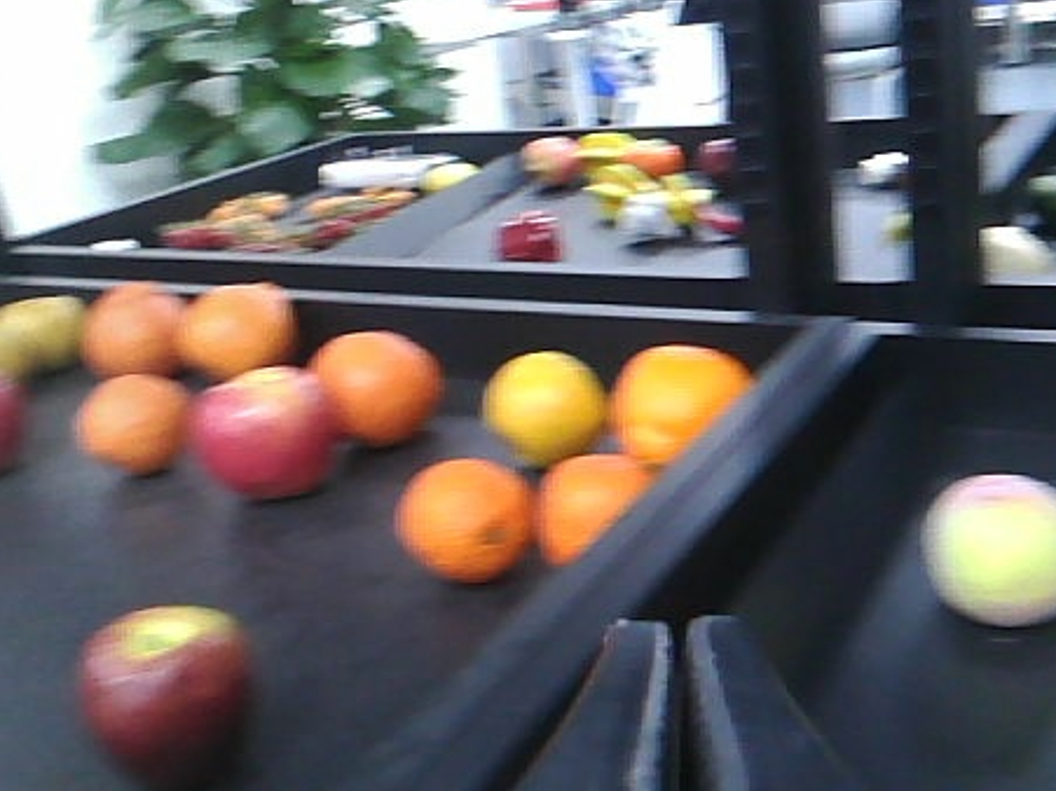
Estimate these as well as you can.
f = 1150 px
**To list the apple at (265,431) after the yellow fruit at (542,401) when naming things across the image from one edge to the other, which edge, left or right, do you begin at?**
right

**If you removed whichever of the apple at (265,431) or the yellow fruit at (542,401) is further right in the image, which would remain?**
the apple

